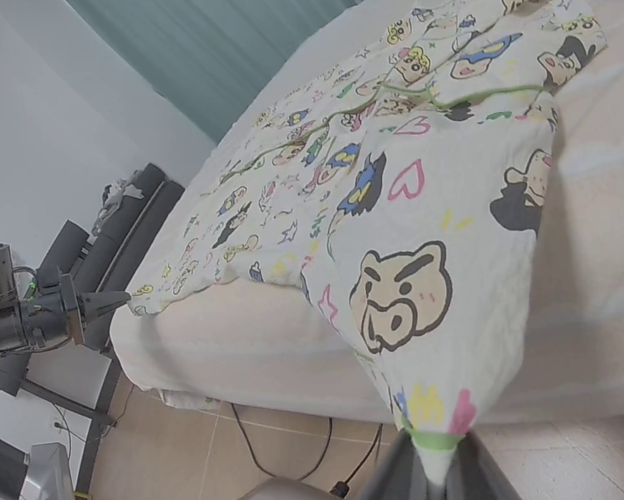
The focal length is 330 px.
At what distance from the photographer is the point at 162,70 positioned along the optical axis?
6.998 ft

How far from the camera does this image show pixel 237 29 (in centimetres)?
178.2

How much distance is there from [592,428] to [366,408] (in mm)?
354

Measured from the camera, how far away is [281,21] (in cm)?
167.4

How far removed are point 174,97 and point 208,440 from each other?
7.378ft

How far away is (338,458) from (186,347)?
40.7 centimetres

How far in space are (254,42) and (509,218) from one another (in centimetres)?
217.3

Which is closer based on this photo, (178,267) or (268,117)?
(178,267)

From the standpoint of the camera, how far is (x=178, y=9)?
1732mm

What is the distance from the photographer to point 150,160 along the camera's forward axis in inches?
87.70

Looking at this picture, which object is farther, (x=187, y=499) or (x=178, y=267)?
(x=187, y=499)

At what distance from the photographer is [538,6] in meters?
0.212

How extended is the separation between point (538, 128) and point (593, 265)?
64 mm

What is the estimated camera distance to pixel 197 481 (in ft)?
2.918

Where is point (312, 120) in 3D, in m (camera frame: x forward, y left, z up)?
(0.418, 0.005, 0.166)

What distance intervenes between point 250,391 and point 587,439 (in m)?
0.454

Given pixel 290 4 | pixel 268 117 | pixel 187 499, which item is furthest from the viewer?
pixel 290 4

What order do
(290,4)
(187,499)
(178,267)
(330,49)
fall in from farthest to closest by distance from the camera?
(290,4), (187,499), (330,49), (178,267)

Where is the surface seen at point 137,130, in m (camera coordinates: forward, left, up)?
(2.164, 1.220, 0.779)

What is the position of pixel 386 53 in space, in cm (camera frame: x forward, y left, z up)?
(40.3, -8.6, 26.9)

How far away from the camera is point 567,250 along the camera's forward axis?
0.109 meters

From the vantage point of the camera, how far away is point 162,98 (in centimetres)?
228.5
